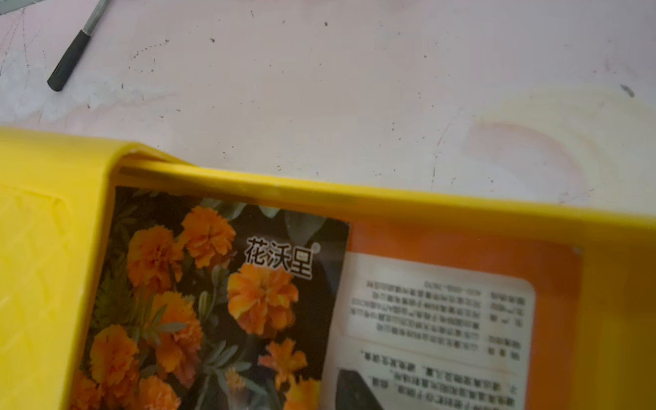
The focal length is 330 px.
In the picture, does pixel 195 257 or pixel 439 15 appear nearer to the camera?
pixel 195 257

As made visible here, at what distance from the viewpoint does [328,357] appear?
10.7 cm

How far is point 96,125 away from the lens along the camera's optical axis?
36.2cm

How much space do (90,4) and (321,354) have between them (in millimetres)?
505

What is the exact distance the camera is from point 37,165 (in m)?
0.07

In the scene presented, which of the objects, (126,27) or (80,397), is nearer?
(80,397)

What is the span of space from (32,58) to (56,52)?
52mm

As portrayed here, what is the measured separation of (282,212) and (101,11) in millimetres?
437

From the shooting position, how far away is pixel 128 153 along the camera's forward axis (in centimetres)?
6.7

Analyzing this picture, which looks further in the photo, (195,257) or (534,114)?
(534,114)

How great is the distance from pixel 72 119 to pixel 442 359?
46.8 cm

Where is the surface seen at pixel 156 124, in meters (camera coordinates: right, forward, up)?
(-0.188, 0.339, 0.082)

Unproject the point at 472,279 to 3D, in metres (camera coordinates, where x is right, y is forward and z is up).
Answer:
(0.040, 0.105, -0.020)

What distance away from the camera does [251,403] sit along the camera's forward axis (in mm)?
110

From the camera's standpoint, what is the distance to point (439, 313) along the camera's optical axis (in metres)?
0.10

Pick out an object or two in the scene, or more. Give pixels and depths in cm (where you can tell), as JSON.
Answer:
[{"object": "seed bags", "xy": [193, 301], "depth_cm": 11.9}, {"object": "hammer", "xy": [89, 30], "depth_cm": 37.5}, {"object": "pulled-out top drawer", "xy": [421, 211]}]

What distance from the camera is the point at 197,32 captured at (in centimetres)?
34.0

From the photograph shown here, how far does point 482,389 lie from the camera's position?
0.10 m
